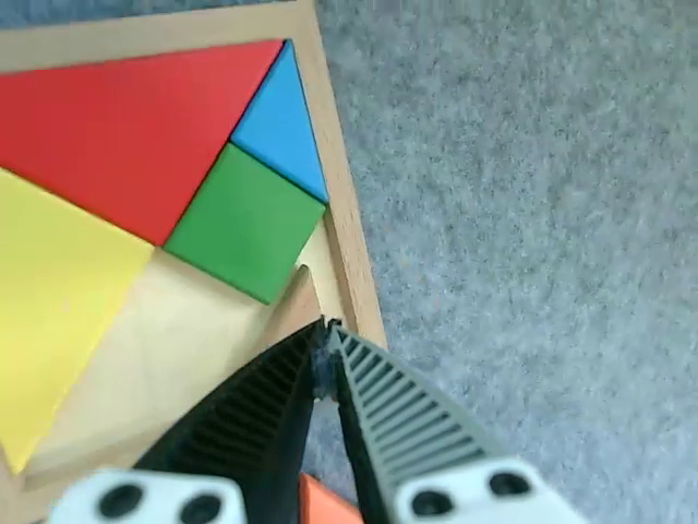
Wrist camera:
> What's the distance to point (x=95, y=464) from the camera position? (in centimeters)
13.3 cm
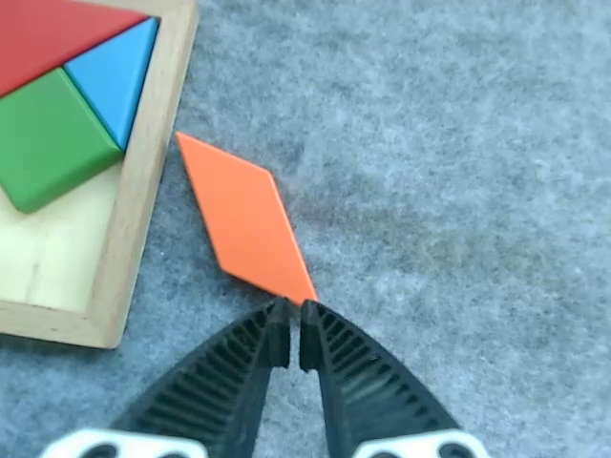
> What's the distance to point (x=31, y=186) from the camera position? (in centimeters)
13.4 cm
